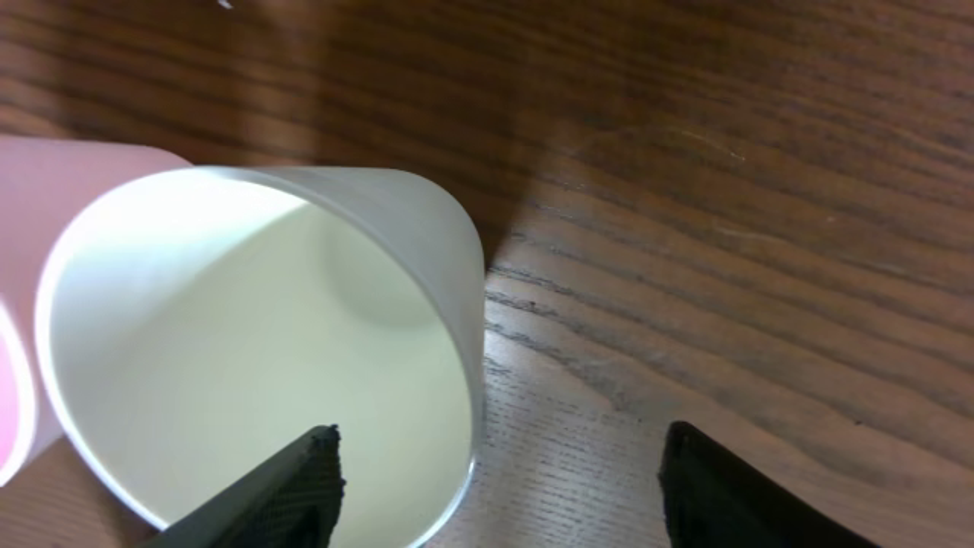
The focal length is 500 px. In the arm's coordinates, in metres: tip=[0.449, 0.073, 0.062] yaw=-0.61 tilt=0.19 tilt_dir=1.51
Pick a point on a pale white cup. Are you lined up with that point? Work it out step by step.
Pale white cup: pixel (180, 367)
Where the gripper would land: (509, 313)
Error right in the picture ≈ -0.065 m
Error up in the picture ≈ 0.011 m (as if seen from straight overhead; perspective puts the point's pixel below the landing spot)
Picture right, in the arm's axes = (cos(yaw), sin(yaw)) = (cos(-0.61), sin(-0.61)) = (0.820, -0.573)
Picture up, in the arm's axes = (-sin(yaw), cos(yaw)) = (0.573, 0.820)
Move = error right × picture right + error up × picture up = -0.065 × (0.820, -0.573) + 0.011 × (0.573, 0.820) = (-0.047, 0.046) m
Goal = tip + move = (0.449, 0.073) + (-0.047, 0.046) = (0.402, 0.119) m
Length of the move = √((-0.047)² + 0.046²) = 0.066 m
Lined up (within 0.02 m)? 0.066 ≥ 0.02, so no
